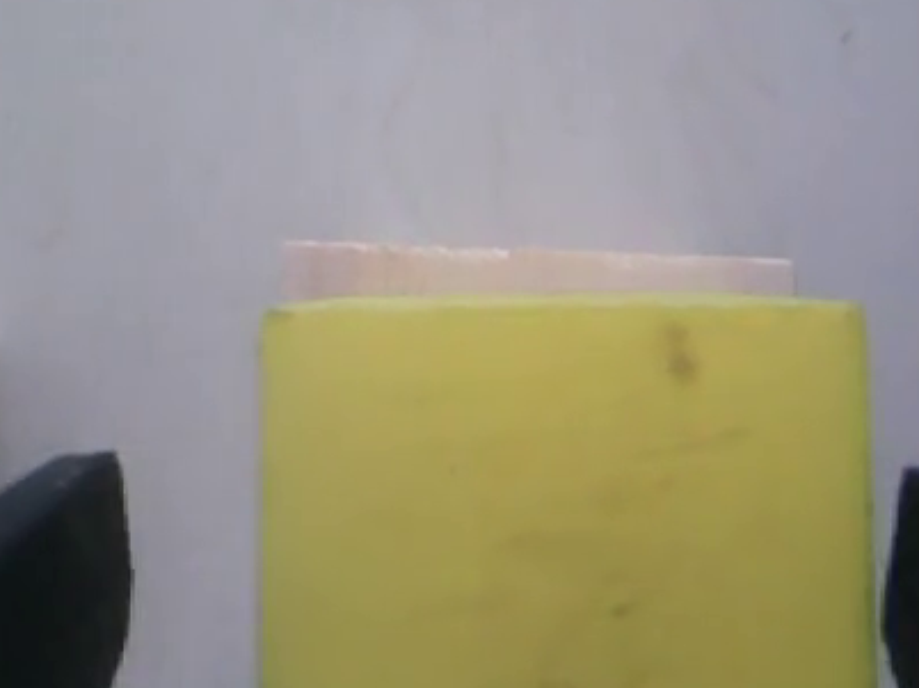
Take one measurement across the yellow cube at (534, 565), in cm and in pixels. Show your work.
True span ≈ 5.8 cm
Edge pixels: (261, 565), (872, 565)
Apparent span = 872 - 261 = 611 px
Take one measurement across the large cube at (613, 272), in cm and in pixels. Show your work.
True span ≈ 7.8 cm
Edge pixels: (284, 272), (794, 272)
Apparent span = 794 - 284 = 510 px
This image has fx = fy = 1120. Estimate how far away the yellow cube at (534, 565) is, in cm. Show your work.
Depth = focal length × true span / apparent span = 1120 × 5.8 / 611 = 10.6 cm
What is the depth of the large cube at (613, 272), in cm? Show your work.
Depth = focal length × true span / apparent span = 1120 × 7.8 / 510 = 17.1 cm
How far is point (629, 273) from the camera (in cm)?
17.4
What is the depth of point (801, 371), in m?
0.107
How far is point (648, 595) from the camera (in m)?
0.106
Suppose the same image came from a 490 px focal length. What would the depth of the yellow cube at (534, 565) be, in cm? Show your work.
Depth = focal length × true span / apparent span = 490 × 5.8 / 611 = 4.7 cm
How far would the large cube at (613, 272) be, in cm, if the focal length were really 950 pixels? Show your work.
Depth = focal length × true span / apparent span = 950 × 7.8 / 510 = 14.5 cm
